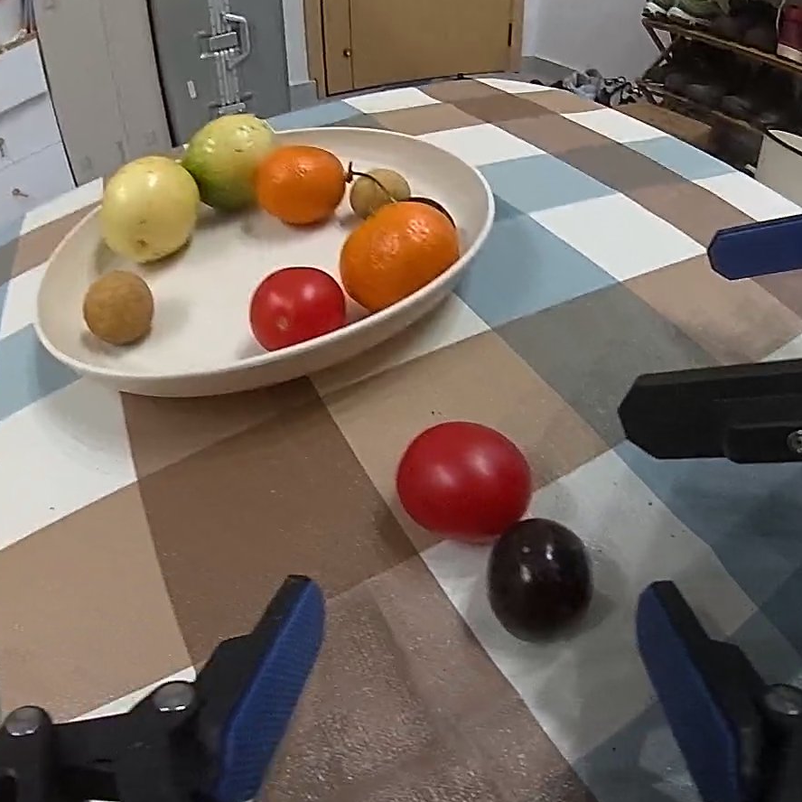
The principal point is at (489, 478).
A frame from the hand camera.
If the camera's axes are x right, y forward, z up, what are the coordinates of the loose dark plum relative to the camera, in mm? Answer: 16, 143, -36
